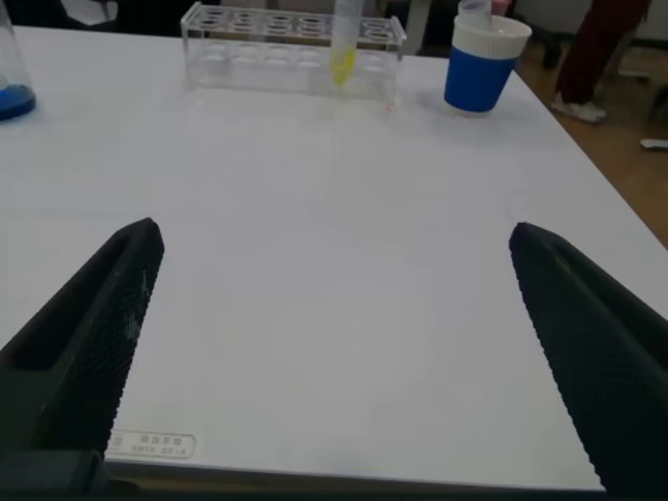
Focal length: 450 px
Measure how far the blue-banded paper cup at column 483, row 63 and the spot at column 74, row 215 are from each other. In meters, please. Not visible? Then just say "None".
about 0.413 m
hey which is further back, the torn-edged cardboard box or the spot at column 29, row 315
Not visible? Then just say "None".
None
The spot at column 464, row 279: more than 0.6 m from the lens or not?
no
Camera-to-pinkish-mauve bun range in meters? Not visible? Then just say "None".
None
